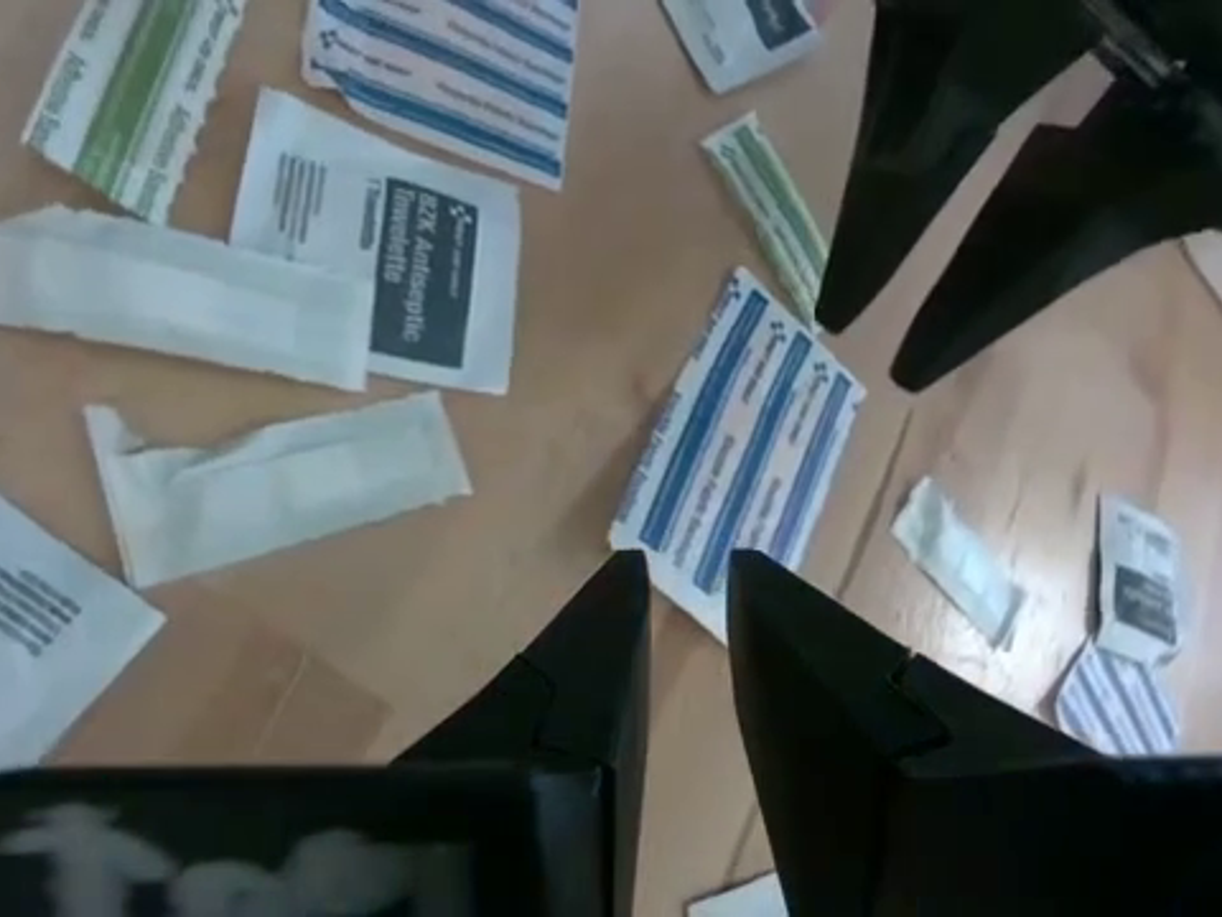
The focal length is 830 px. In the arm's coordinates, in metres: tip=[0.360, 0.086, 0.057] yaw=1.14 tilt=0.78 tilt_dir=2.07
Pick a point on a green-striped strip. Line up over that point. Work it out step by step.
Green-striped strip: at (136, 98)
Going straight down, the gripper lands at: (507, 615)
Error right in the picture ≈ -0.076 m
Error up in the picture ≈ 0.086 m
Picture right, in the arm's axes = (cos(yaw), sin(yaw)) = (cos(1.14), sin(1.14)) = (0.418, 0.909)
Picture up, in the arm's axes = (-sin(yaw), cos(yaw)) = (-0.909, 0.418)
Move = error right × picture right + error up × picture up = -0.076 × (0.418, 0.909) + 0.086 × (-0.909, 0.418) = (-0.110, -0.033) m
New position = tip + move = (0.360, 0.086) + (-0.110, -0.033) = (0.250, 0.053) m
Distance to move = √((-0.110)² + (-0.033)²) = 0.115 m
Lined up before the move (within 0.02 m)? 0.115 ≥ 0.02, so no
